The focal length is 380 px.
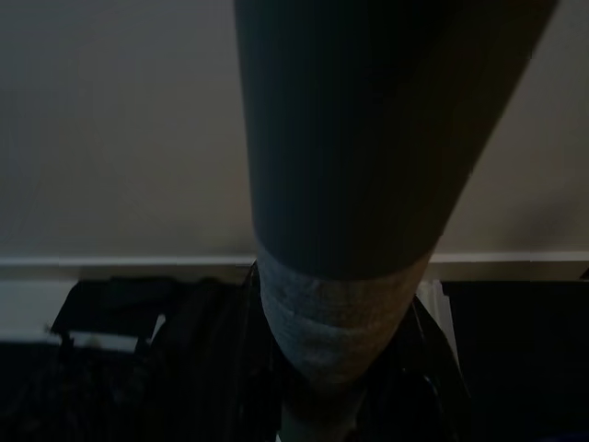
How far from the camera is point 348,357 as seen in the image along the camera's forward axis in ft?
0.202

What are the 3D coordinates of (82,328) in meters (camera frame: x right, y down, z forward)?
(-0.475, 0.237, 0.831)

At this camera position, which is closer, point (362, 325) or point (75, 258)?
point (362, 325)

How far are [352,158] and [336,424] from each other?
0.060 metres

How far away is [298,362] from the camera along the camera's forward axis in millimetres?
64

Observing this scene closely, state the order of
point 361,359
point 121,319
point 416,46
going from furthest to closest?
point 121,319, point 361,359, point 416,46

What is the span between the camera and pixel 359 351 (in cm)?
6.1

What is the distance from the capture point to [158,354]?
751 millimetres

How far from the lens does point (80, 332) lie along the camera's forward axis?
2.704 feet

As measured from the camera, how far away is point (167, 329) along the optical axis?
31.43 inches

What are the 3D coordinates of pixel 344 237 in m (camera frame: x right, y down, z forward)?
(0.007, 0.002, 0.053)

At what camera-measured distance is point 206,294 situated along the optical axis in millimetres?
828

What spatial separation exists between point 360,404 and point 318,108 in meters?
0.061

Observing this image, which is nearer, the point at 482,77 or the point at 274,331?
the point at 482,77

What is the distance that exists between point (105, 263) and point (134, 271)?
0.215 ft

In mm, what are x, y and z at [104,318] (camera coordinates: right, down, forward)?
(-431, 217, 841)

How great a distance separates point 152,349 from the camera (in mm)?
765

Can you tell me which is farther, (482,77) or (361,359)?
(361,359)

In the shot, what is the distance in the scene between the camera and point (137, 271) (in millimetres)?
860

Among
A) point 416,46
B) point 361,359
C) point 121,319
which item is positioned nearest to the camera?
point 416,46
